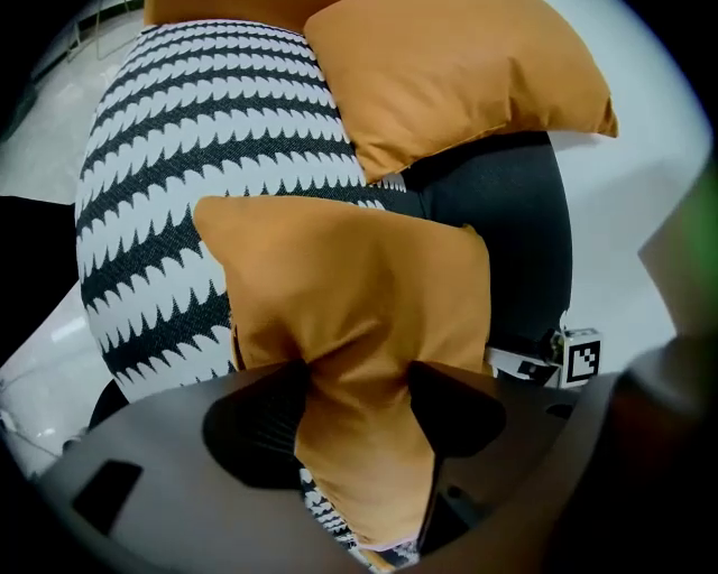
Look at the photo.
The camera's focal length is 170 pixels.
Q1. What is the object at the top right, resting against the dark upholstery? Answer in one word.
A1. Pillow

Q2. So how far away from us is the point at (470,158) in this picture? Tell me briefly.
A2. That's 0.245 m.

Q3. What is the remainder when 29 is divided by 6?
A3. 5

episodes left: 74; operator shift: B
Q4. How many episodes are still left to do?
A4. 74 episodes

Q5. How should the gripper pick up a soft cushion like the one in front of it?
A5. Pinch the fabric firmly and lift

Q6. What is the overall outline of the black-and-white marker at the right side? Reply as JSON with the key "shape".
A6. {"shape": "square"}

Q7. At what distance from the camera does the point at (433,197) appear? Tell me briefly.
A7. The depth is 0.324 m.

Q8. Can you tell how far the point at (333,163) is from the camera? Tell me briefly.
A8. Estimated at 0.169 m.

